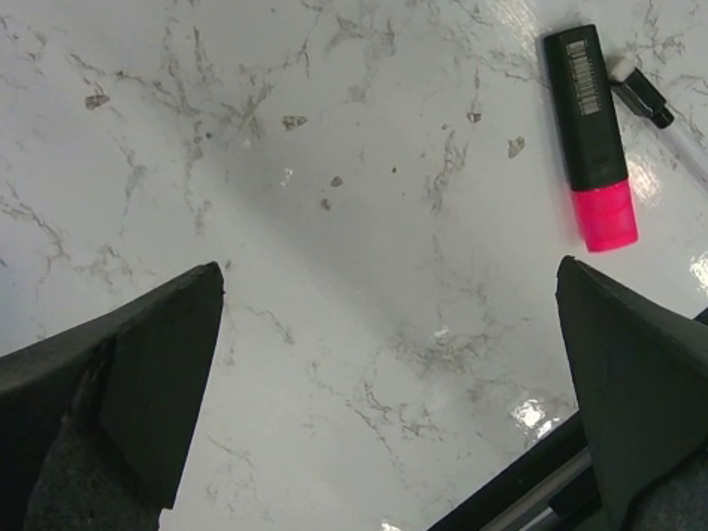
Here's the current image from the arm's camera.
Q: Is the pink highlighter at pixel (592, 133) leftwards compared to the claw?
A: no
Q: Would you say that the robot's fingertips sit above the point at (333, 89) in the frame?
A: no
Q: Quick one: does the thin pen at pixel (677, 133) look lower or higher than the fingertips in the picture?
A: higher
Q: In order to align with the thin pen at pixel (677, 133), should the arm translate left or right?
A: right
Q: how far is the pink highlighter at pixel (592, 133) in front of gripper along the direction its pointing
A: 11.2 cm
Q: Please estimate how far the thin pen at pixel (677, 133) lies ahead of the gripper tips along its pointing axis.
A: 12.4 cm
